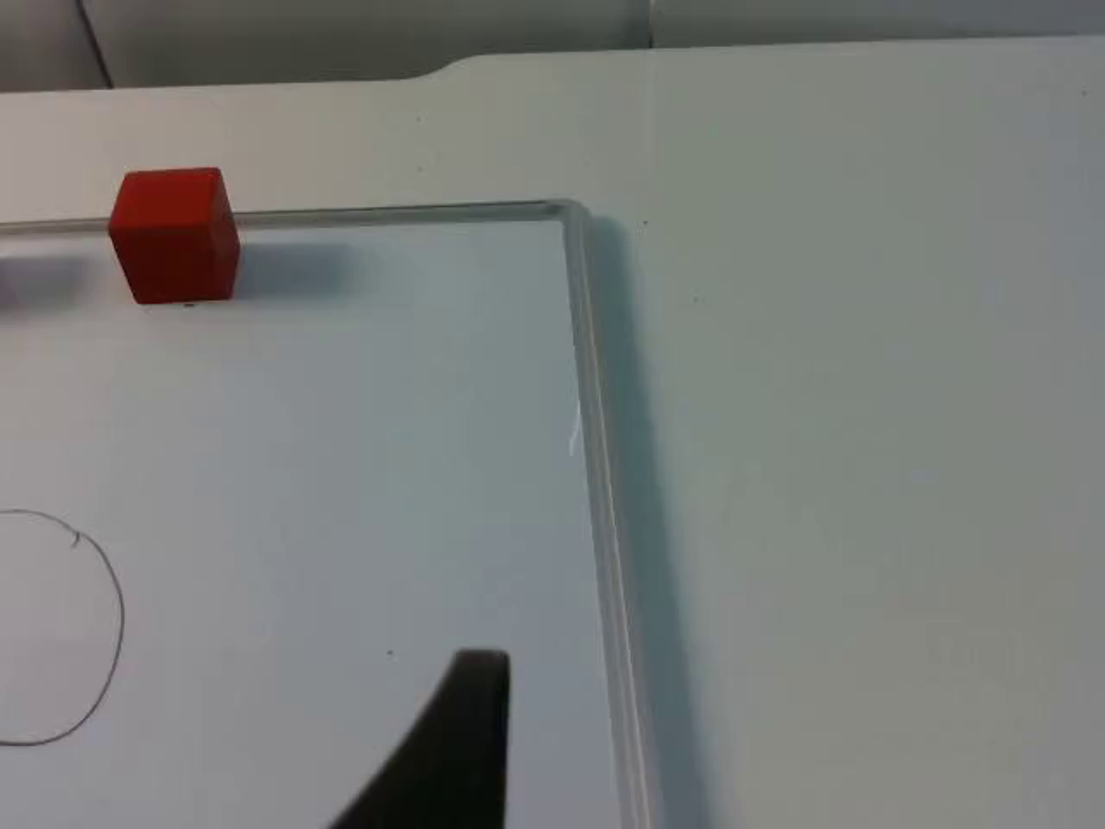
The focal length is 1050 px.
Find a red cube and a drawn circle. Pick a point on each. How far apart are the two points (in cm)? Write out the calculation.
Red cube: pixel (175, 234), depth ≈ 51.8 cm
Drawn circle: pixel (63, 613), depth ≈ 43.1 cm
Gap across the image ≈ 17.3 cm
Depth gap = 51.8 - 43.1 = 8.7 cm
Straight-line distance = sqrt(gap across the image^2 + depth gap^2) = sqrt(17.3^2 + 8.7^2) = 19.4 cm
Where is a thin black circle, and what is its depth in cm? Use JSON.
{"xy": [56, 738], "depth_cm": 39.8}
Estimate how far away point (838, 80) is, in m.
0.701
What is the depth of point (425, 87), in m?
0.706
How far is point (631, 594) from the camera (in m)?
0.438
